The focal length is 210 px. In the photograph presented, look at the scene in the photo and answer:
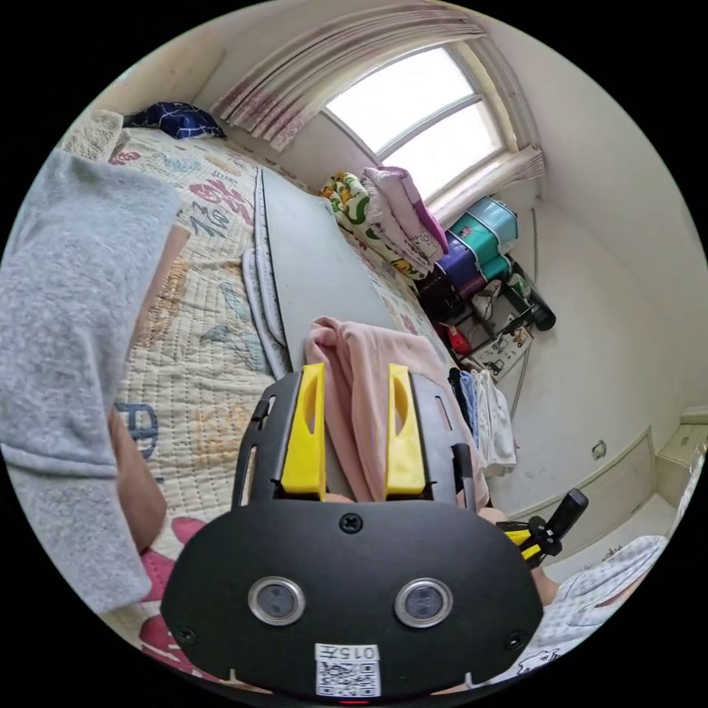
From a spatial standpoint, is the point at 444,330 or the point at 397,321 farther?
the point at 444,330

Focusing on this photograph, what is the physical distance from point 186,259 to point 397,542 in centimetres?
42.0

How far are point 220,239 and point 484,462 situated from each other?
109.5cm

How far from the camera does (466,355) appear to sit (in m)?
2.389

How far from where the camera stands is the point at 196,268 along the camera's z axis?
0.838ft

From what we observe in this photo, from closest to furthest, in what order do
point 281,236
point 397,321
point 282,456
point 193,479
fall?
point 282,456 → point 193,479 → point 281,236 → point 397,321

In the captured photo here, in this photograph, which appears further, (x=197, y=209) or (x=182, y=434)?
(x=197, y=209)

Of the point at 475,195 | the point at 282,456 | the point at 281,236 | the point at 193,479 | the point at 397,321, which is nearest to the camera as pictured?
the point at 282,456

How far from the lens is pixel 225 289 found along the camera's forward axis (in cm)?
29.2

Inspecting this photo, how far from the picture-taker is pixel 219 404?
0.668 feet

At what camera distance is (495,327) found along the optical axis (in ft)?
7.638

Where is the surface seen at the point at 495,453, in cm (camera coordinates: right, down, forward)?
(58.2, 38.3, 70.3)

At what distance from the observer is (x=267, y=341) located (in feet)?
0.996

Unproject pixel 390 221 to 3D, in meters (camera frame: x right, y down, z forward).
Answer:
(0.243, -0.980, 1.250)

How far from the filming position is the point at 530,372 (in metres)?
2.123

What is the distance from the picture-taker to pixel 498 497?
2.036m

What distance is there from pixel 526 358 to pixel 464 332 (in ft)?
3.110

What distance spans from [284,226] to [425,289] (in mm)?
1934

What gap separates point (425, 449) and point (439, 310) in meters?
2.736

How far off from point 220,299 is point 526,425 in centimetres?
307.9

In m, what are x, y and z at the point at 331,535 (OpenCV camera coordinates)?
(-0.006, 0.045, 0.042)

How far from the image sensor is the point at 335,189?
1.287m

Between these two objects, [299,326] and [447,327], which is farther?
[447,327]
